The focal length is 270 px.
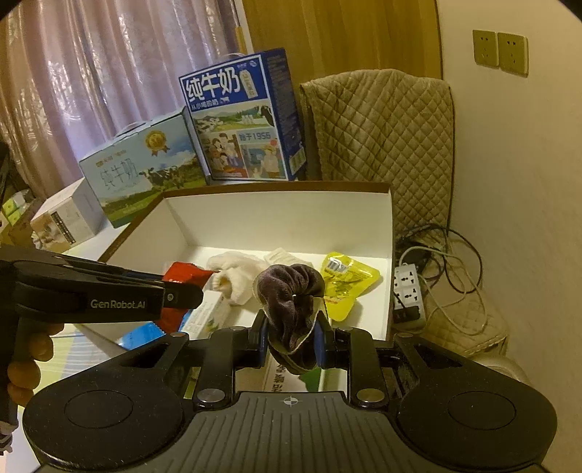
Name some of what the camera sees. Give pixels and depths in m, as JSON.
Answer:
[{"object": "white box", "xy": [276, 215], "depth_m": 0.361}, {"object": "dark purple sock", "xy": [293, 291], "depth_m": 0.137}, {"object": "red packet", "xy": [184, 275], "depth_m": 0.203}]

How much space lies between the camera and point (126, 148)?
48.4 cm

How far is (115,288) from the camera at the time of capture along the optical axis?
11.2 centimetres

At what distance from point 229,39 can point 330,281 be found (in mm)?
1337

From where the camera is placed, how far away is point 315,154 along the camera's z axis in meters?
0.643

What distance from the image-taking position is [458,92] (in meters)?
0.533

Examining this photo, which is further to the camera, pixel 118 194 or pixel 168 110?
pixel 168 110

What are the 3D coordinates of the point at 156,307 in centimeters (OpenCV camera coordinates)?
(-7.6, 3.1, 14.0)

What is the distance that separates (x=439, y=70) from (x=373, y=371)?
0.822 metres

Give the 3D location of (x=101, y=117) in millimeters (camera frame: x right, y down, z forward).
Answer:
(-1078, -771, 1142)

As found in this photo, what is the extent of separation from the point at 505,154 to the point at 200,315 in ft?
2.261

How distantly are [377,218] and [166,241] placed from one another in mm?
323

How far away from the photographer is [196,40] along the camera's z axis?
1015 millimetres

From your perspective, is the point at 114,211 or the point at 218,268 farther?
the point at 114,211

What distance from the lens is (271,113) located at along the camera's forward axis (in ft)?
1.538

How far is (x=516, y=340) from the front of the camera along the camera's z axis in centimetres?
50.5

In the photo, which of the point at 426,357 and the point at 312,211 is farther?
the point at 312,211

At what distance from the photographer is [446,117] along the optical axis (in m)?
0.584
